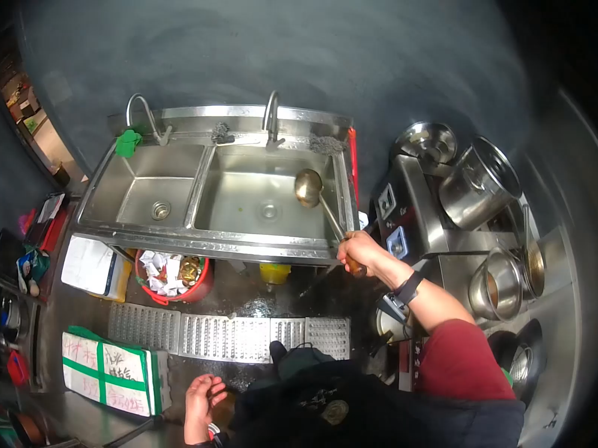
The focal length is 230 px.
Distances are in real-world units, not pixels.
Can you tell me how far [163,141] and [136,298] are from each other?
1082 millimetres

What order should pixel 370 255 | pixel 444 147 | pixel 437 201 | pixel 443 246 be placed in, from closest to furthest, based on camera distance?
1. pixel 370 255
2. pixel 443 246
3. pixel 437 201
4. pixel 444 147

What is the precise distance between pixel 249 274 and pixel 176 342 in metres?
0.687

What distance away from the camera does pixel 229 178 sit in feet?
3.373

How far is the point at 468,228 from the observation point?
2.724 feet

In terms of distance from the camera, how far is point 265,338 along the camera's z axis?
1280 mm

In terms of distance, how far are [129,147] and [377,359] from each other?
1.924 metres

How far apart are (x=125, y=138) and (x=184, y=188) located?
0.417 metres

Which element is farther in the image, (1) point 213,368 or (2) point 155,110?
(1) point 213,368

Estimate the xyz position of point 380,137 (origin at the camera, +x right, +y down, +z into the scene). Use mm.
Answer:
(400, -419, 1013)

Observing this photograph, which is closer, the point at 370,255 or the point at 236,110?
the point at 370,255

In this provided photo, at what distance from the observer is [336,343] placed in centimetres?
133.1

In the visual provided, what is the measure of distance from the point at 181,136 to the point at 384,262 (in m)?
0.989

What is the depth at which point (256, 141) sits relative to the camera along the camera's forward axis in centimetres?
98.2

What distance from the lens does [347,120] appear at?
0.926 m

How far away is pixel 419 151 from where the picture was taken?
1051mm

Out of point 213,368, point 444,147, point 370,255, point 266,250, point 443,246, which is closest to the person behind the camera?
point 370,255

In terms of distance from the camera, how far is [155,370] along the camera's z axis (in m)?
0.880

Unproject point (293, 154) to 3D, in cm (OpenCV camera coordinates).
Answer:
(-2.4, -31.8, 101.9)

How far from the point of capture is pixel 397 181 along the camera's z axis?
1.062m

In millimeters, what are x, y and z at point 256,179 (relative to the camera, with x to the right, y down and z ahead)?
(-201, -215, 1079)

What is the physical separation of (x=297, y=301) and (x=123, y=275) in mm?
1205

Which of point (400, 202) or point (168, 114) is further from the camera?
point (400, 202)
